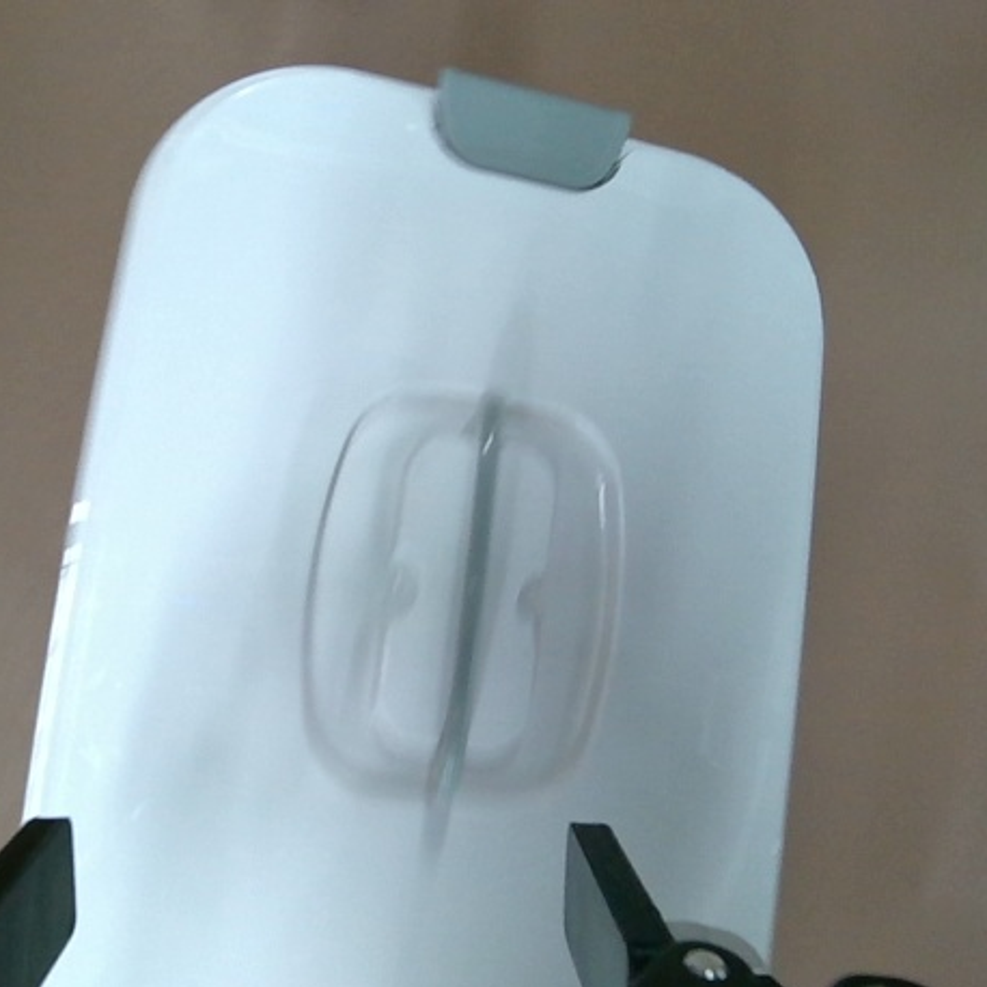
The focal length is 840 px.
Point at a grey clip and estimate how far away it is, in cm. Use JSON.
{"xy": [501, 128], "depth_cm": 29.4}
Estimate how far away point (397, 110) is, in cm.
28.8
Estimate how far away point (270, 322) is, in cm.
28.0
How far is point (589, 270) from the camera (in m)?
0.300
